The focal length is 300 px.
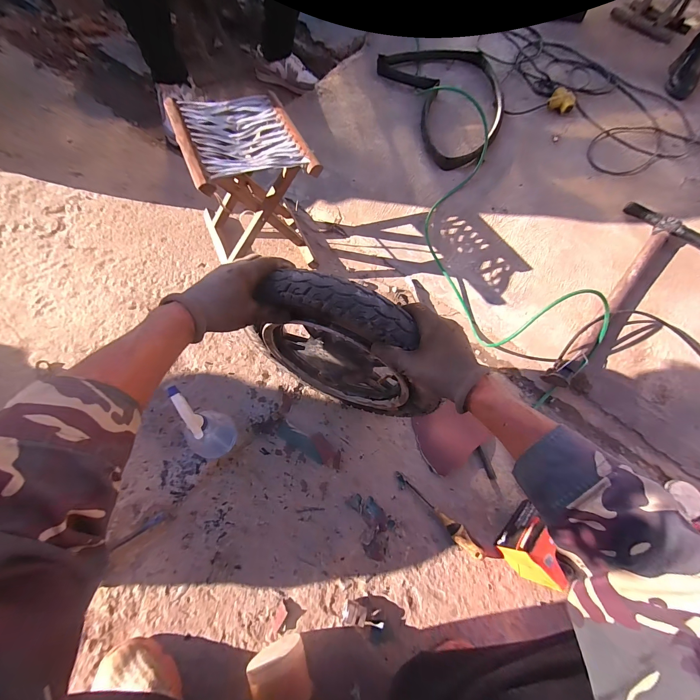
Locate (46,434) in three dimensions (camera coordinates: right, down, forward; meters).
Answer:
(-0.222, 0.062, 0.218)

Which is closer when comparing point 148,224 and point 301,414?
point 301,414

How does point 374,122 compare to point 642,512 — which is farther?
point 374,122

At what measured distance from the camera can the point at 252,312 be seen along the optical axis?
1.256 feet

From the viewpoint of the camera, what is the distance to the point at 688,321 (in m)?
0.804

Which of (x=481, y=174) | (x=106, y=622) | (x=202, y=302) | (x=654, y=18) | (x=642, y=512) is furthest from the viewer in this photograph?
(x=654, y=18)

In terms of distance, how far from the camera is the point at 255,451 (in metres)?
0.625

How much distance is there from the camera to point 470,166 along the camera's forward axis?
0.947m

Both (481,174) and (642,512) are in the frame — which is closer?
(642,512)

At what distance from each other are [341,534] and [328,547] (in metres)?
0.033

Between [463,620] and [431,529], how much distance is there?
0.146 metres

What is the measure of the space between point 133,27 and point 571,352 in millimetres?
1486

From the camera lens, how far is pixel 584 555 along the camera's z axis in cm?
27.2

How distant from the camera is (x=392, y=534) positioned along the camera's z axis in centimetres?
58.6

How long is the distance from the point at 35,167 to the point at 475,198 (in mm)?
1310

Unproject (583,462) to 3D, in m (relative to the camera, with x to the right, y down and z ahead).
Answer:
(0.218, 0.105, 0.279)

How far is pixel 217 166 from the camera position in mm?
559

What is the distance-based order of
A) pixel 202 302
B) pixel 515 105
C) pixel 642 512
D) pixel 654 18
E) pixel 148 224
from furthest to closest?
pixel 654 18 > pixel 515 105 > pixel 148 224 > pixel 202 302 > pixel 642 512

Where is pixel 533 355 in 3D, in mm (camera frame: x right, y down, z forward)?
(498, 15, 811)

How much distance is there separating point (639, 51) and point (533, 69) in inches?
30.04

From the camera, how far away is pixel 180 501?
0.568 metres

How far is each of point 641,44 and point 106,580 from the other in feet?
8.542

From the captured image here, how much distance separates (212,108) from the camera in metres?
0.641
